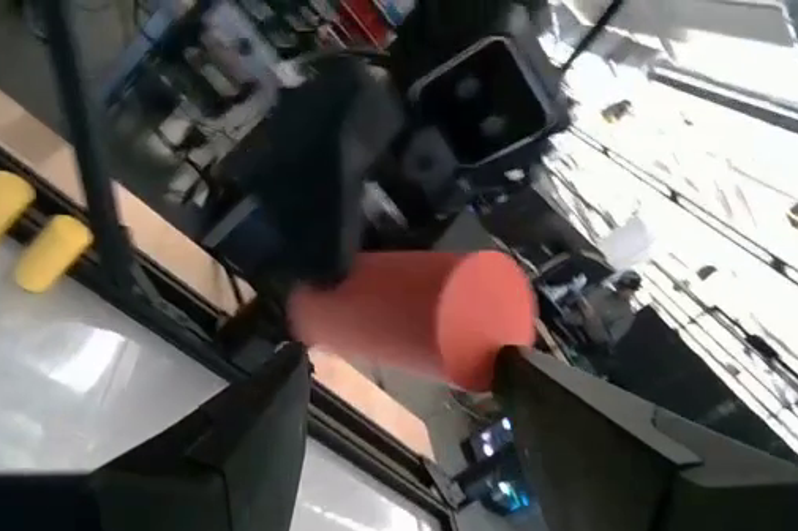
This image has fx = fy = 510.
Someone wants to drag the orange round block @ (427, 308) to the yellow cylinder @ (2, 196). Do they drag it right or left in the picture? left
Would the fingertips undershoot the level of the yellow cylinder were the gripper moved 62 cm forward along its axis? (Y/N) N
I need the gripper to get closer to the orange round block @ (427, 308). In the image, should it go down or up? up
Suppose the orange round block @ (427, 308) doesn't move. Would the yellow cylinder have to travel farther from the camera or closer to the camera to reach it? closer
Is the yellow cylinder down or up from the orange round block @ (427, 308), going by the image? up
